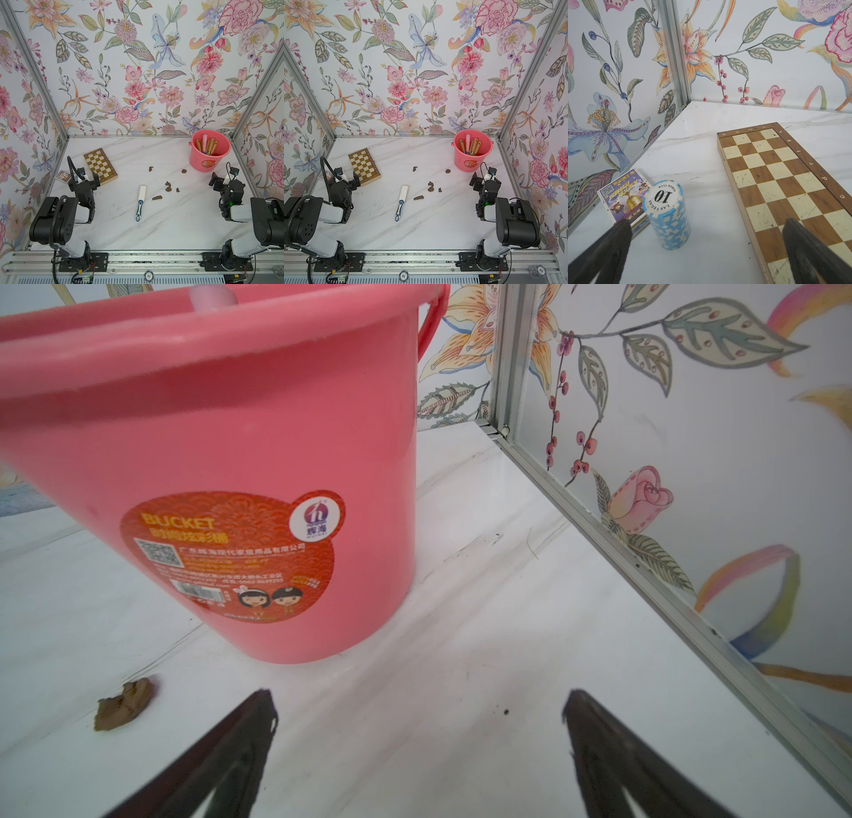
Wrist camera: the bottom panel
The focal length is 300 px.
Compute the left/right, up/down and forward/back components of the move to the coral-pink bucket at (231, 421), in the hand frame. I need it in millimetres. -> Looks like 58 mm to the left, 77 mm up and 33 mm forward.
